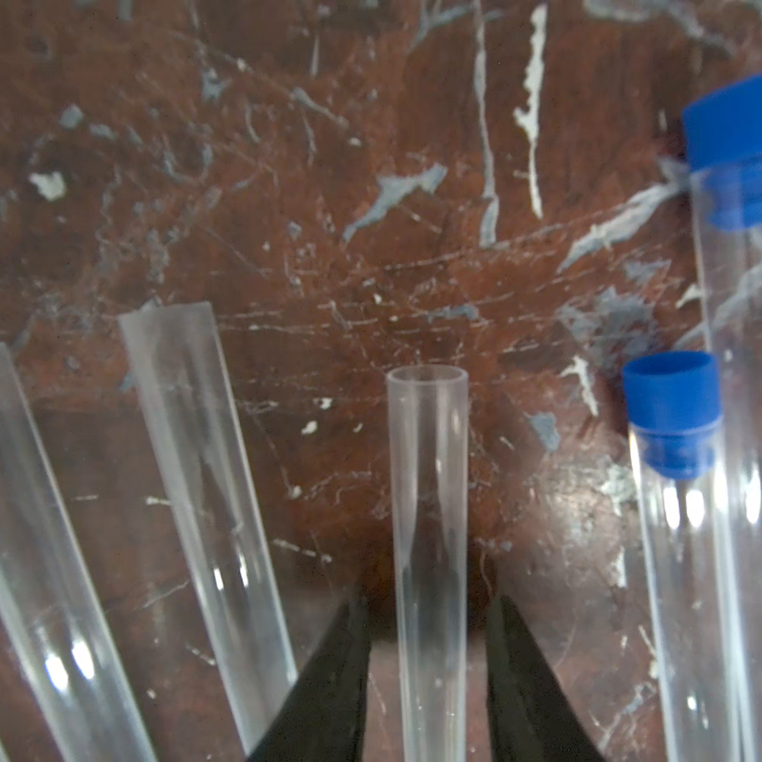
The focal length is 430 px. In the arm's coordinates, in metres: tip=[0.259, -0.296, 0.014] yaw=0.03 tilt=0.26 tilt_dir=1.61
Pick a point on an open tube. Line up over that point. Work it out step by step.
Open tube: pixel (428, 495)
Spot straight below the gripper: (426, 611)
Gap right in the picture ≈ 0.000 m
Gap up in the picture ≈ 0.027 m
Picture right, in the arm's axes = (cos(yaw), sin(yaw)) = (cos(0.03), sin(0.03)) = (1.000, 0.030)
Picture up, in the arm's axes = (-sin(yaw), cos(yaw)) = (-0.030, 1.000)
Move = gap right × picture right + gap up × picture up = 0.000 × (1.000, 0.030) + 0.027 × (-0.030, 1.000) = (-0.001, 0.027) m
Target = tip + move = (0.259, -0.296) + (-0.001, 0.027) = (0.258, -0.269) m
Length of the move = √((-0.001)² + 0.027²) = 0.027 m
Lined up before moving (within 0.02 m)? 0.027 ≥ 0.02, so no
